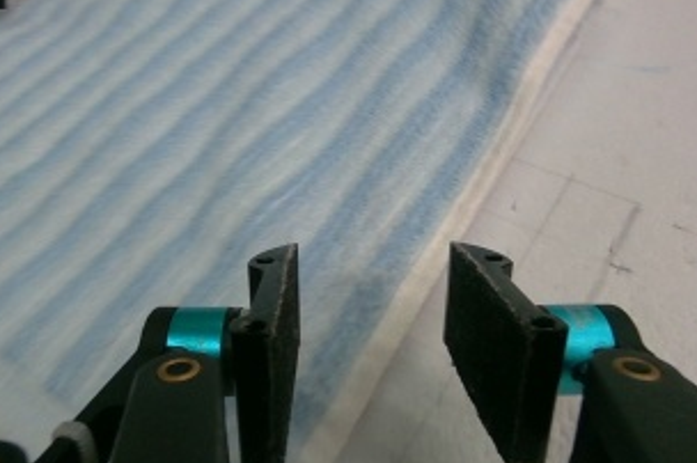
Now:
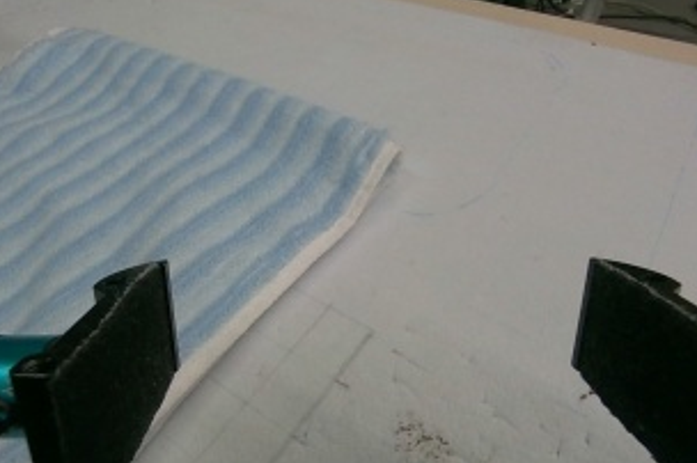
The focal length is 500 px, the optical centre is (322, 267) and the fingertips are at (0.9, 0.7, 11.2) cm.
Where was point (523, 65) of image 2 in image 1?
out of view
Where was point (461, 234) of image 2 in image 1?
out of view
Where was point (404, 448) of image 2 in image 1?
out of view
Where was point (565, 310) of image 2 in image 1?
out of view
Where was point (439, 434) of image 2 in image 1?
out of view
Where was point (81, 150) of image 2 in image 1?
[205, 16]
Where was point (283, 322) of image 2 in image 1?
[516, 198]
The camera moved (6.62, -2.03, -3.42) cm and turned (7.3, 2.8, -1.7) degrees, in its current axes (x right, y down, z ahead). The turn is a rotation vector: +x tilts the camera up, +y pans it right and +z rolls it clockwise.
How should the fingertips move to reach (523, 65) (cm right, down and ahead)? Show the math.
Match in image 1: out of view, so can't triangulate
Estimated depth ≈ 30.0 cm
Right of the camera ≈ 12.2 cm
Down from the camera ≈ -12.2 cm
From the fingertips = (right, down, depth) - fingertips = (12.2, -12.2, 30.0) - (0.9, 0.7, 11.2) = (11.3, -12.9, 18.8) cm
If I closed now, would that point be between the fingertips? no
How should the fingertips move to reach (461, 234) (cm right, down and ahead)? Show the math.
Match in image 1: out of view, so can't triangulate
Estimated depth ≈ 21.1 cm
Right of the camera = (x - centre x) · depth / focal length = (461 - 322) · 21.1 / 500 = 5.9 cm
Down from the camera = (y - centre y) · depth / focal length = (234 - 267) · 21.1 / 500 = -1.4 cm
From the fingertips = (right, down, depth) - fingertips = (5.9, -1.4, 21.1) - (0.9, 0.7, 11.2) = (5.0, -2.1, 9.9) cm
If I closed now, would that point be between the fingertips? no
